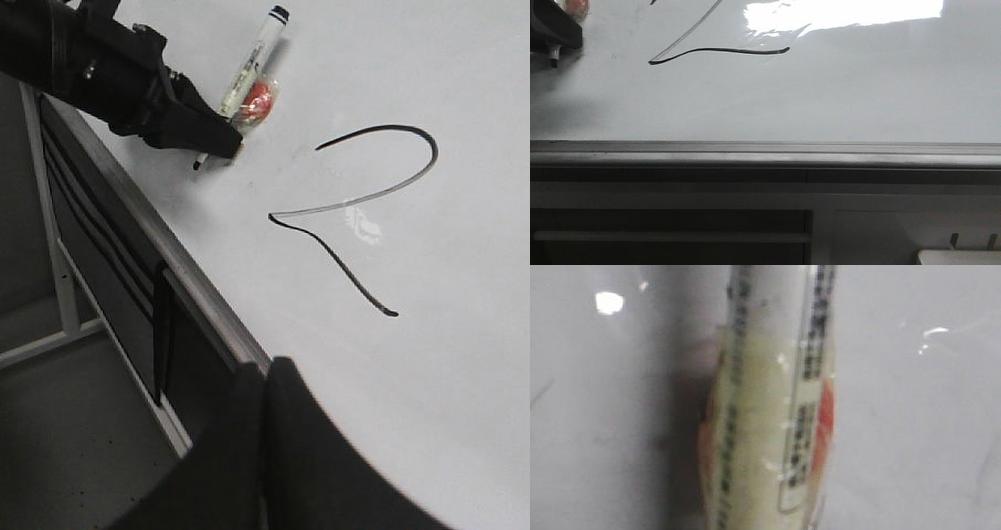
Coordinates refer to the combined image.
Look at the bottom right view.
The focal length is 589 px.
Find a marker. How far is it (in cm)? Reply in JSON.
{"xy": [773, 416], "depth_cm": 7.7}
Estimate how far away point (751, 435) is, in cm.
7.8
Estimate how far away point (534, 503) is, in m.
0.096
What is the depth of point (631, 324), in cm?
9.5
